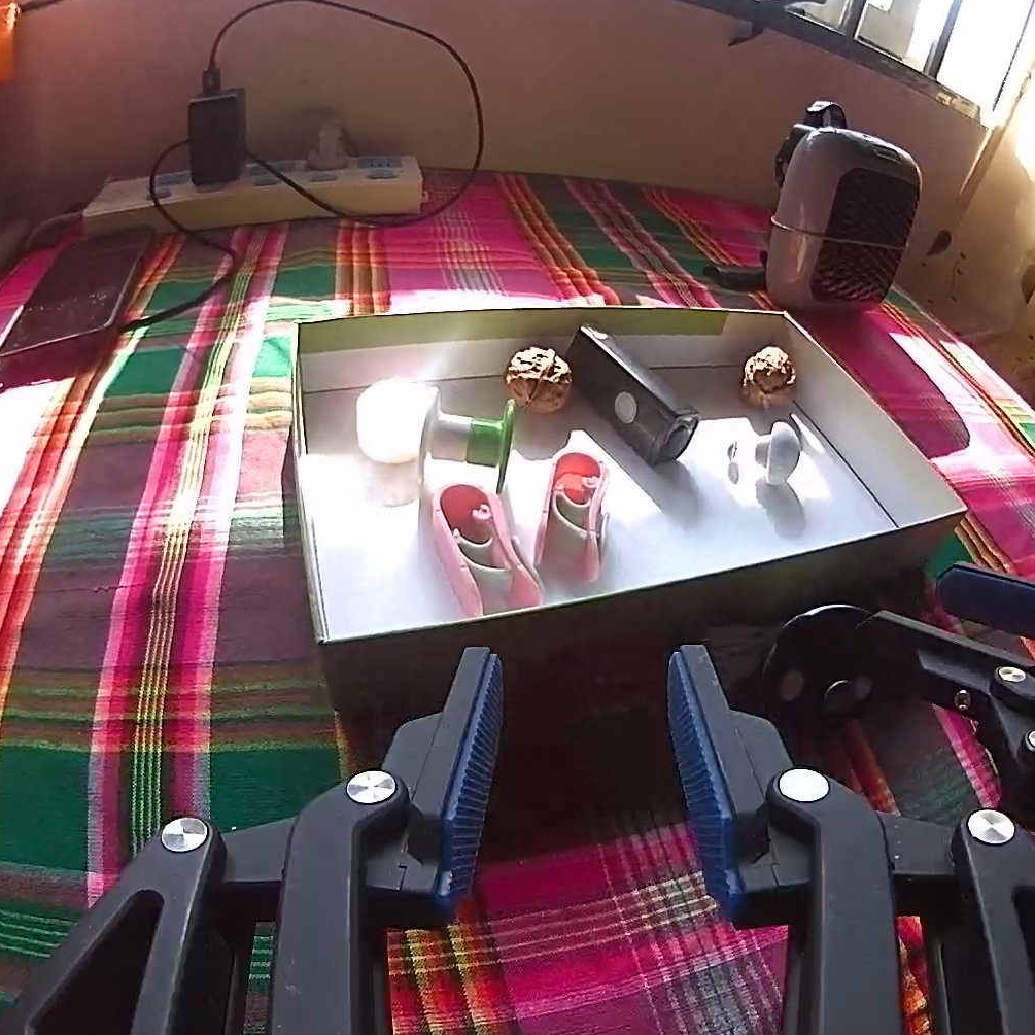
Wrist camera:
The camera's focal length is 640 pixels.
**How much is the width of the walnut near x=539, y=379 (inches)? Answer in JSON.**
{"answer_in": 1.0}

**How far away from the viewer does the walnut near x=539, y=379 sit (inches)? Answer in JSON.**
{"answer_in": 9.7}

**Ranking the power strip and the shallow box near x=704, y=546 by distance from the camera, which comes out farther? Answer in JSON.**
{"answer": "power strip"}

